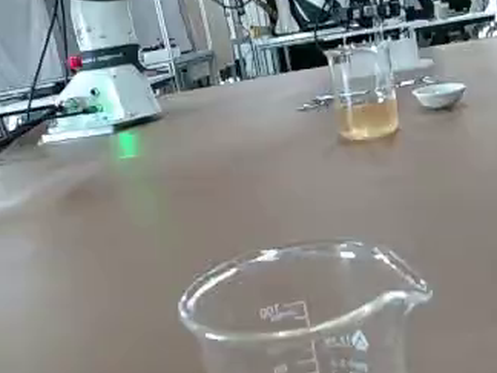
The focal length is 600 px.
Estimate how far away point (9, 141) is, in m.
1.102
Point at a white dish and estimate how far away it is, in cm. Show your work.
Location: (441, 95)
Edges: (414, 95), (462, 95)
Apparent size = 462 − 414 = 48 px
Physical size ≈ 6.0 cm
Depth = focal length × physical size ÷ apparent size = 600 × 6.0 ÷ 48 = 75.0 cm
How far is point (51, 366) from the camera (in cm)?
28.6
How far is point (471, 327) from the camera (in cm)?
25.7
